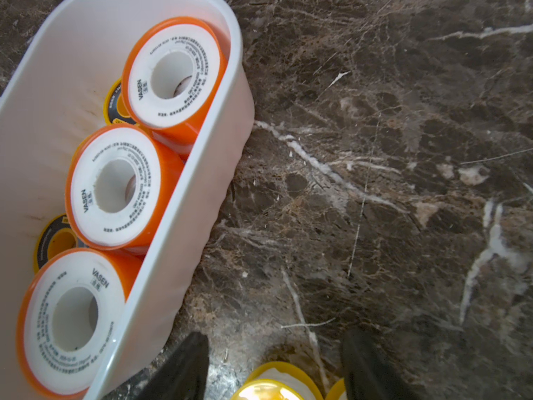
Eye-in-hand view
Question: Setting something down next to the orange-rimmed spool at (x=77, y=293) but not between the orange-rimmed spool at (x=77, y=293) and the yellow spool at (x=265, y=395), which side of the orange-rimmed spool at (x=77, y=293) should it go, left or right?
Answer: left

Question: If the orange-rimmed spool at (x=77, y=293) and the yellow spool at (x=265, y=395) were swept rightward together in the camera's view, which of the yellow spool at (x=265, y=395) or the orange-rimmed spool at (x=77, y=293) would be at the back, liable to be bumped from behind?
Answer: the orange-rimmed spool

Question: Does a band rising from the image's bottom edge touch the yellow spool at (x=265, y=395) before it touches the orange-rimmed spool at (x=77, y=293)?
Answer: yes

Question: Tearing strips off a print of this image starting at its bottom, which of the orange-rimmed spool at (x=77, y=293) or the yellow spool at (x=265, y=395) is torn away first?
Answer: the yellow spool

